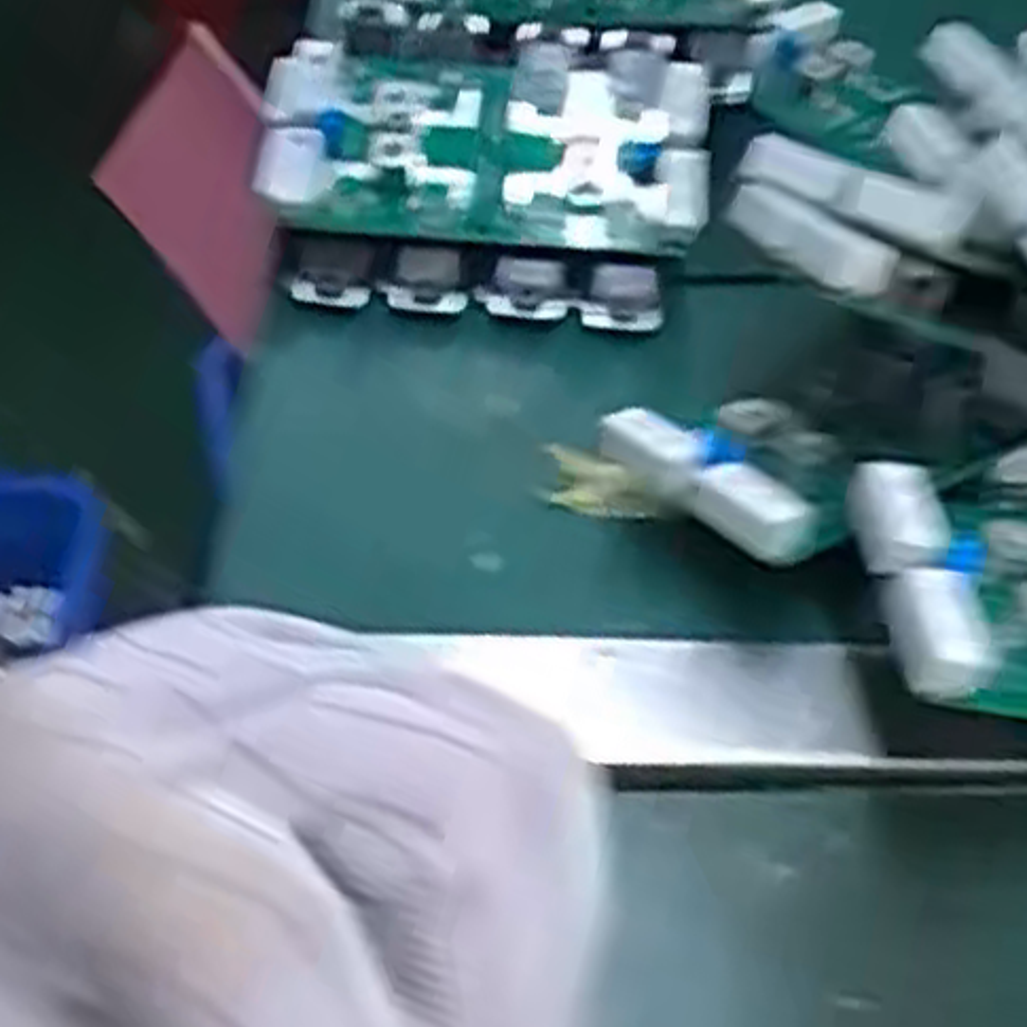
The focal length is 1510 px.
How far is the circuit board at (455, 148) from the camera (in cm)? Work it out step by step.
Opposite edges: (256, 165), (710, 165)
Physical size ≈ 12.1 cm
Size in the image = 710 - 256 = 454 px
Distance = focal length × physical size / size in the image = 1510 × 12.1 / 454 = 40.2 cm
